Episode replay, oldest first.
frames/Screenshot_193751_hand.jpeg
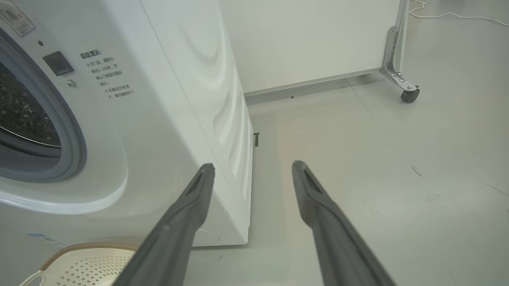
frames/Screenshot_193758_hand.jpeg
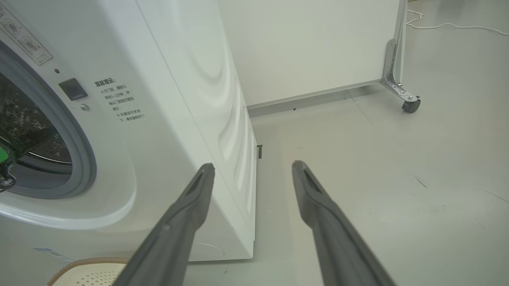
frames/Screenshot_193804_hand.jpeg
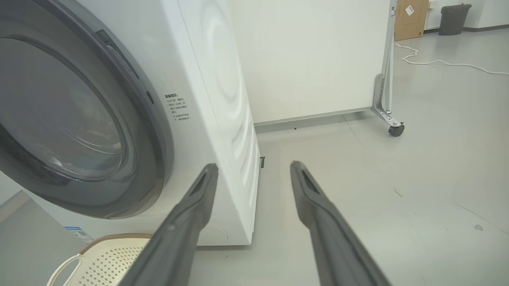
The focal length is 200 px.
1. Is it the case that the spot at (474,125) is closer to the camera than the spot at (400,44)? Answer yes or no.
yes
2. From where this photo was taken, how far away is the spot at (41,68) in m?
0.304 m
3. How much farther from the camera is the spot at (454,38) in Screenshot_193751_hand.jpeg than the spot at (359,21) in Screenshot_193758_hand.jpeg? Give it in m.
0.382 m
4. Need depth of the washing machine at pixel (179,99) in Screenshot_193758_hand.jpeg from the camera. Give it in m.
0.238 m
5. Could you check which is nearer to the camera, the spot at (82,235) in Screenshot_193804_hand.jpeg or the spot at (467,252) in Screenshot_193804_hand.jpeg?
the spot at (467,252) in Screenshot_193804_hand.jpeg
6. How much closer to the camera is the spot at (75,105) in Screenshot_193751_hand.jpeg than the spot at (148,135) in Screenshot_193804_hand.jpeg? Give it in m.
0.081 m
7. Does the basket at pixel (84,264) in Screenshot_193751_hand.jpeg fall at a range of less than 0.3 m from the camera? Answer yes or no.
no
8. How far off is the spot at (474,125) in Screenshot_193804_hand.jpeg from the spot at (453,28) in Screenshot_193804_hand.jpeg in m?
1.918 m
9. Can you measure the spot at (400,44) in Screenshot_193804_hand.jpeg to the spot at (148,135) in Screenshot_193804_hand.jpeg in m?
2.667 m
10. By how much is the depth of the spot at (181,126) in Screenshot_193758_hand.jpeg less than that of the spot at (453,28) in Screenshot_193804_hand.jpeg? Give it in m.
1.699 m
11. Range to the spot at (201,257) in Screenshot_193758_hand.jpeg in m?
0.457 m
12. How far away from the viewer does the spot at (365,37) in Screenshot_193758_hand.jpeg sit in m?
0.729 m
